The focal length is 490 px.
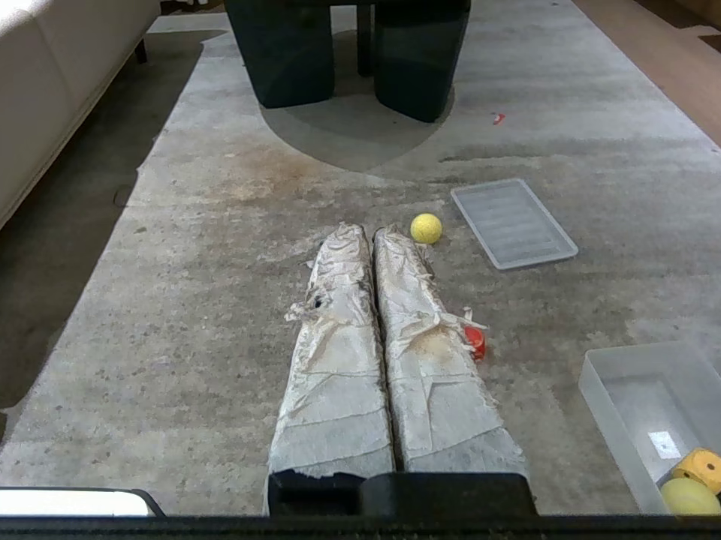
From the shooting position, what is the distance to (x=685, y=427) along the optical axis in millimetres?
766

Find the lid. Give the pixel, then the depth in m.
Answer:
(512, 222), 1.094 m

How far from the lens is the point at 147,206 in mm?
1163

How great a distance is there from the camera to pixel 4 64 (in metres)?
0.902

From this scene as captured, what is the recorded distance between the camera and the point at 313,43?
4.409 feet

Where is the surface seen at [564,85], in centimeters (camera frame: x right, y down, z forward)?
(63.1, -57.3, 155.0)

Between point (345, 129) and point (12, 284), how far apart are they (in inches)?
36.11

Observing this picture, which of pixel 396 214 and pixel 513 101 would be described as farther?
pixel 513 101

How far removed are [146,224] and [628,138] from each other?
125.8 centimetres

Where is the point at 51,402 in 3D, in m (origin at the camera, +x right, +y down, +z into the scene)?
(-0.534, 0.229, 0.799)

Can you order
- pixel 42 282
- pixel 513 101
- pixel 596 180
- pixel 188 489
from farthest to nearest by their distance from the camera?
1. pixel 513 101
2. pixel 596 180
3. pixel 42 282
4. pixel 188 489

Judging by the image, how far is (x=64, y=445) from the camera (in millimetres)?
746

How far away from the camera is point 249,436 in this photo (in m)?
0.758

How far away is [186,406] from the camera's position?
794mm

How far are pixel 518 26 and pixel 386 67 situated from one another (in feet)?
2.750

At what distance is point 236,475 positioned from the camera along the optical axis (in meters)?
0.715

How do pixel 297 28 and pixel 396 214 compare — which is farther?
pixel 297 28

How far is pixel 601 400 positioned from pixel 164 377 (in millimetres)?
713
